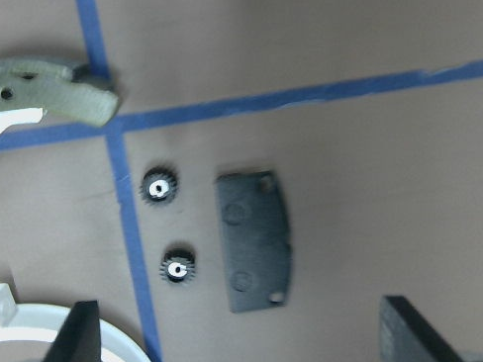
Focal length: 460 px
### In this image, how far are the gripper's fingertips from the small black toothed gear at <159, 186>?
147 millimeters

